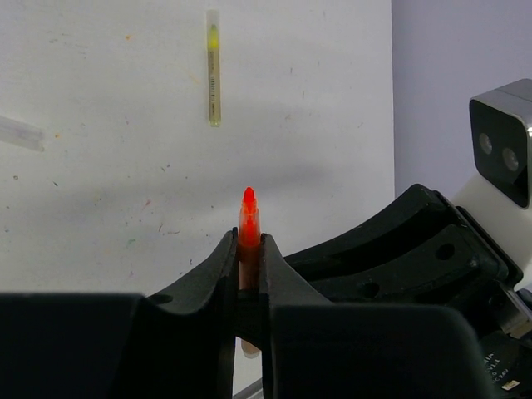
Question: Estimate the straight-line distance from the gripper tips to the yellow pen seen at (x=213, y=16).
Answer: 299 mm.

